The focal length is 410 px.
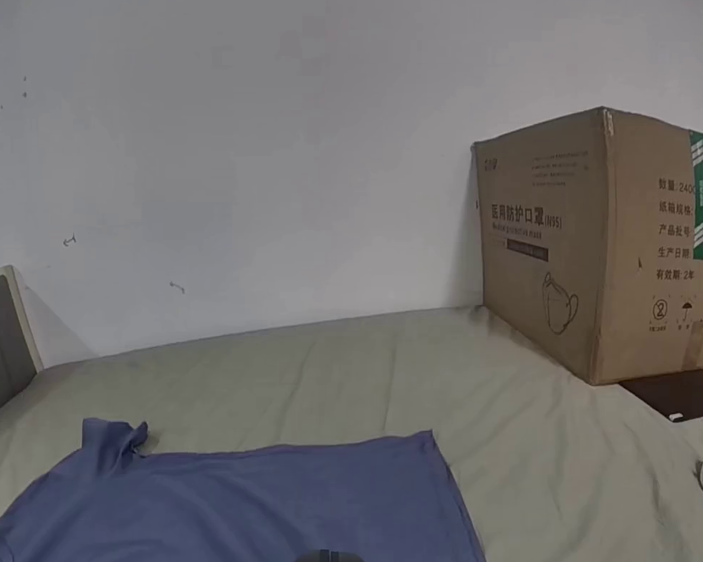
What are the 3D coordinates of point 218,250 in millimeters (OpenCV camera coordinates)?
(-384, -101, 1159)

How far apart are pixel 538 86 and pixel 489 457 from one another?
115.5 cm

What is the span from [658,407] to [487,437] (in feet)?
1.103

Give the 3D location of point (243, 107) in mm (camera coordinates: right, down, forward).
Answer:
(-292, -507, 1094)

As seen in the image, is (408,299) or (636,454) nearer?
(636,454)

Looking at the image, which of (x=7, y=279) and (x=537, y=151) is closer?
(x=537, y=151)

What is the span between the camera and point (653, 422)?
509 millimetres

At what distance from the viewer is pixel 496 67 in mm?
1124

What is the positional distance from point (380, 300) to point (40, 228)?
44.22 inches

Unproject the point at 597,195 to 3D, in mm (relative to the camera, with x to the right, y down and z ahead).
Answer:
(416, -169, 625)

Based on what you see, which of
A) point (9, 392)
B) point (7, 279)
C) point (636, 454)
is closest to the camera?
point (636, 454)

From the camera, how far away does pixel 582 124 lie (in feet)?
2.074

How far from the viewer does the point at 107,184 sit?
1087mm

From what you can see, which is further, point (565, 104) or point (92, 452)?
point (565, 104)

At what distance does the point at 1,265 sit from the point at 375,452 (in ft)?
4.573

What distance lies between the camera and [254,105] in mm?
1097

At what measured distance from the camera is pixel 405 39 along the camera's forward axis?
1092 millimetres

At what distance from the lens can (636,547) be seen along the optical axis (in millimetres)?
291

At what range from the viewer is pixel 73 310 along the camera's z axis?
113.6 centimetres

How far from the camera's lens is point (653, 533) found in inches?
11.96

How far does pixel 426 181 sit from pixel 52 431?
1.145 m

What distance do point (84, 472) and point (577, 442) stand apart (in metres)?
0.753

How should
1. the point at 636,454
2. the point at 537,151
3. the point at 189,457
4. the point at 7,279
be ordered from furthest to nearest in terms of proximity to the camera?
the point at 7,279 → the point at 537,151 → the point at 189,457 → the point at 636,454
